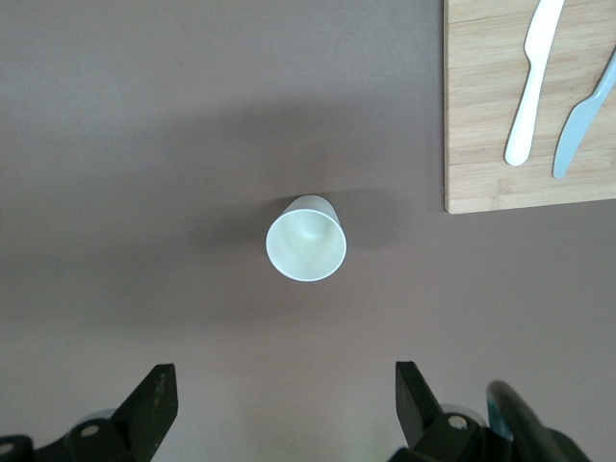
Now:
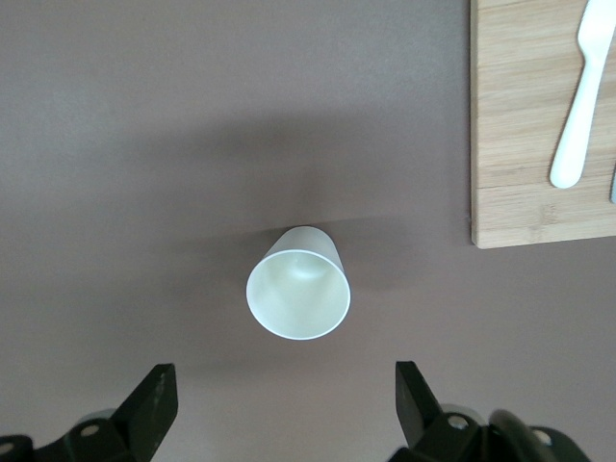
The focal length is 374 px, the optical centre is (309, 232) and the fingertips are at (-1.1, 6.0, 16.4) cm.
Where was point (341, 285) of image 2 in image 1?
[339, 239]
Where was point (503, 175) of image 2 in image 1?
[469, 155]
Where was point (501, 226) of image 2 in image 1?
[468, 196]
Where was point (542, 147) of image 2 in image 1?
[499, 132]
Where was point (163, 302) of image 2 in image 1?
[192, 258]
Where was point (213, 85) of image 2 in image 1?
[237, 78]
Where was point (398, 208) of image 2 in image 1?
[386, 181]
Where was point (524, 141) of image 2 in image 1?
[485, 127]
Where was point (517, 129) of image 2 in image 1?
[479, 118]
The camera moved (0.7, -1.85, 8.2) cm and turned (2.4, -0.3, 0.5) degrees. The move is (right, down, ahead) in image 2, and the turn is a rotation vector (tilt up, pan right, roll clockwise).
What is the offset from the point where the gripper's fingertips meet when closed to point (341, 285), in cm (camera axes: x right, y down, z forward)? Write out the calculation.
Same point in image 1: (339, 239)
Lens distortion: small
With the camera's turn undone = (339, 239) rotated by (-2.4, 0.3, -0.5) degrees = (341, 254)
Disparity in y = 254 − 285 = -31 px
Pixels from centre = 254 − 232 = 22 px
Depth = (focal length × move down − pixels from centre × move ahead) ÷ disparity = (374 × (-1.85) − 22 × 8.2) ÷ (-31) = (-691.9 − 180.4) ÷ (-31) = -872.3 ÷ (-31) = 28.1 cm
Right of the camera = (x − centre x) × depth ÷ focal length = (341 − 309) × 28.1 ÷ 374 = 2.4 cm
Down from the camera = (y − centre y) × depth ÷ focal length = (285 − 232) × 28.1 ÷ 374 = 4.0 cm
From the fingertips = (right, down, depth) − fingertips = (2.4, 4.0, 28.1) − (-1.1, 6.0, 16.4) = (3.5, -2.0, 11.7) cm
Would the fingertips close on that exact spot? no
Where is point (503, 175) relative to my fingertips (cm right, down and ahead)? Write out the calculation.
Same point in image 1: (469, 155)
Lens distortion: small
With the camera's turn undone = (469, 155) rotated by (-2.4, 0.3, -0.5) degrees = (469, 170)
Disparity in x = 469 − 503 = -34 px
Pixels from centre = 469 − 309 = 160 px
Depth = (focal length × move right − pixels from centre × move ahead) ÷ disparity = (374 × 0.7 − 160 × 8.2) ÷ (-34) = (261.8 − 1312) ÷ (-34) = -1050.2 ÷ (-34) = 30.9 cm
Right of the camera ≈ 16.2 cm
Down from the camera ≈ -4.8 cm
From the fingertips = (right, down, depth) − fingertips = (16.2, -4.8, 30.9) − (-1.1, 6.0, 16.4) = (17.3, -10.8, 14.5) cm
Would the fingertips close on that exact spot? no
